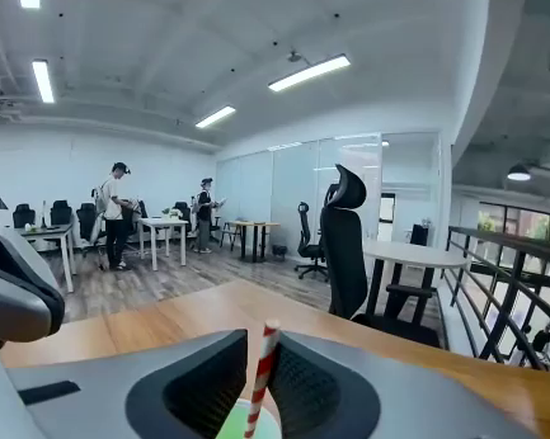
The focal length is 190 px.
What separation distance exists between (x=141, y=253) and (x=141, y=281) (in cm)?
111.0

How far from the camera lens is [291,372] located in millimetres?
57

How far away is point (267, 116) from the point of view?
434.4 cm

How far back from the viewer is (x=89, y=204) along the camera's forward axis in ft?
10.495

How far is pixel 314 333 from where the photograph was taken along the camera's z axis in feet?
1.246

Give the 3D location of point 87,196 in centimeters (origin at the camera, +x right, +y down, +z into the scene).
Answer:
(-417.3, -65.2, 320.3)

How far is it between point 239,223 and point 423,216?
5.232 m

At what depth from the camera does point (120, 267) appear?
2.456 meters

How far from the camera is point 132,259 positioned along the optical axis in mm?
2983

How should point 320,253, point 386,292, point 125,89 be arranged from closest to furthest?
point 386,292 → point 320,253 → point 125,89

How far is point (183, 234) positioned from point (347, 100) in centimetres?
374.9

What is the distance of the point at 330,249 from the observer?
67.8 cm

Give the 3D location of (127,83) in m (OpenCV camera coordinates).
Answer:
(-3.113, -3.110, 3.105)

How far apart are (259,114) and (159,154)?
9.018ft

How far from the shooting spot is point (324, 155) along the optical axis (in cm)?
354.2

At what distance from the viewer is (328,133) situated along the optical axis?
137.25 inches

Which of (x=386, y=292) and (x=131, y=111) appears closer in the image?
(x=386, y=292)

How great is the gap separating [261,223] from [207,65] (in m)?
3.265

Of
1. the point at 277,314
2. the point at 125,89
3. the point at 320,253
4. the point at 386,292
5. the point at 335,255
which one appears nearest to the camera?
the point at 277,314

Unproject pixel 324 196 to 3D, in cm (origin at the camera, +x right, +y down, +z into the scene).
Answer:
(91.7, -44.2, 354.5)

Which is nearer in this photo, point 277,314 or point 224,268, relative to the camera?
point 277,314

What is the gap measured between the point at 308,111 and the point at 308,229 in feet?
8.104

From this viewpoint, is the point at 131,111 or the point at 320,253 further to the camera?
the point at 131,111
